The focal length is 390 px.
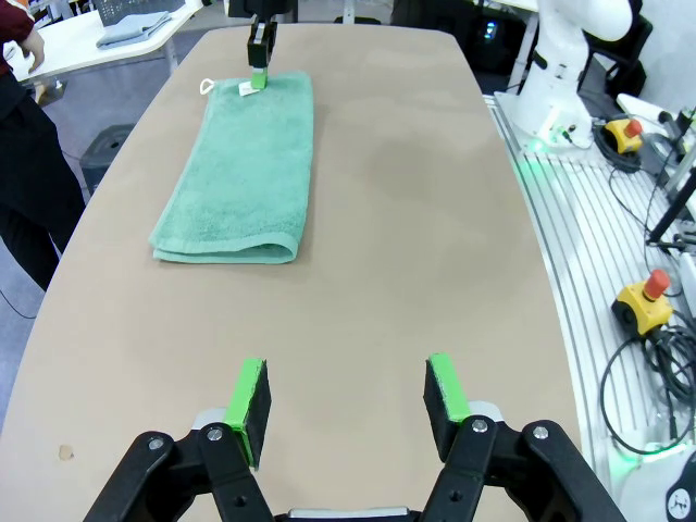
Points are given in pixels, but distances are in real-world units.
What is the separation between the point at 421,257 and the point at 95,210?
43.1cm

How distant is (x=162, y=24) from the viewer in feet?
2.92

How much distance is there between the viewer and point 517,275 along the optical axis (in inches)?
16.33

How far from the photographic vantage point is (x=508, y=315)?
15.20 inches

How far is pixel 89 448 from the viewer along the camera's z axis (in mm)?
291

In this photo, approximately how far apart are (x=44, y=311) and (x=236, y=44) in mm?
673

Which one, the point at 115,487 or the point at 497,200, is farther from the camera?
the point at 497,200

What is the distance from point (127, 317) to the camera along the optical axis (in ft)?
1.23

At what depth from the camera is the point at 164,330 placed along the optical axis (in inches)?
14.46

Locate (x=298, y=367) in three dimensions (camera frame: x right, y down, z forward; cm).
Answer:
(-4.4, 9.1, 35.2)

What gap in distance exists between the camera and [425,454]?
308 mm

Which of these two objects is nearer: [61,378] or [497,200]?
[61,378]

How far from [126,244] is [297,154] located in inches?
9.91

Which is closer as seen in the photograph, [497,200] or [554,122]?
[497,200]

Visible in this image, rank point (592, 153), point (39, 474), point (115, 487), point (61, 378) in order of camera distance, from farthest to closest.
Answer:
point (592, 153), point (61, 378), point (39, 474), point (115, 487)

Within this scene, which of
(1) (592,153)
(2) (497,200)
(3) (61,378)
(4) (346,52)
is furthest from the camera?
(1) (592,153)

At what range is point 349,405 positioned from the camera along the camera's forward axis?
0.33 m

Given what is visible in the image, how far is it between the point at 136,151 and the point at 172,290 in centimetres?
28.0

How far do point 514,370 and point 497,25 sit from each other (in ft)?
8.77

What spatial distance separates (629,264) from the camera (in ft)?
2.01

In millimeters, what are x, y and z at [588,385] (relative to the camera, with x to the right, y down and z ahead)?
(351, 171, 482)

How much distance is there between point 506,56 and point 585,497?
9.839 ft

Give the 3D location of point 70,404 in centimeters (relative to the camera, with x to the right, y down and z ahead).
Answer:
(-27.9, 13.7, 31.3)
